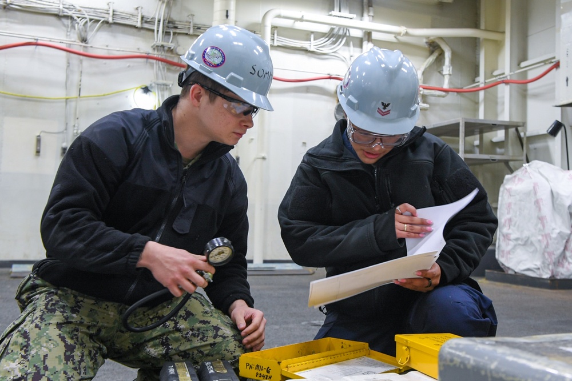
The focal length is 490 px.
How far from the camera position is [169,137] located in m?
1.37

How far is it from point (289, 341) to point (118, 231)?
1.49 metres

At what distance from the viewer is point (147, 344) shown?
1.34 m

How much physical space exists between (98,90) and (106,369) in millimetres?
3843

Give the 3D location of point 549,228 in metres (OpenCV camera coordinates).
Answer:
(2.36, 0.34, 4.41)

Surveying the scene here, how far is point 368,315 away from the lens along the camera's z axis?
1.56 meters

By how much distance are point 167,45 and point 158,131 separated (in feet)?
14.0

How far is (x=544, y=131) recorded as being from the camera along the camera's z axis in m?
5.54

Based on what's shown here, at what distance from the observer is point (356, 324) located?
159cm

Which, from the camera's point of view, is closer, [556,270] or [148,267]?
[148,267]

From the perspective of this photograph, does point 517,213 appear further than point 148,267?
Yes

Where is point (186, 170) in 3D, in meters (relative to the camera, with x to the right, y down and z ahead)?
(-0.29, -0.06, 1.42)

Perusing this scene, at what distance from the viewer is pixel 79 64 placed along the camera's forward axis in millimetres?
5137

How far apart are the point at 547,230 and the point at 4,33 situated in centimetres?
549

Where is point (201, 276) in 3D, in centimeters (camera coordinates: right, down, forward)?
(-20, 21, 118)

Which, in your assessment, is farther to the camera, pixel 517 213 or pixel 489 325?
pixel 517 213

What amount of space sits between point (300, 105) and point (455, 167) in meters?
4.42

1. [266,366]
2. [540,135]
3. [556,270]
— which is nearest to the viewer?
[266,366]

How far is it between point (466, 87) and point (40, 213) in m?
5.34

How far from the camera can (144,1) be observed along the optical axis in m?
5.38

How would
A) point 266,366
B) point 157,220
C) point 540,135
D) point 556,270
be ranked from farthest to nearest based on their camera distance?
point 540,135, point 556,270, point 157,220, point 266,366

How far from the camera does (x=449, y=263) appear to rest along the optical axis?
1433 millimetres

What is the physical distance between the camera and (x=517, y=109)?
5.89 metres
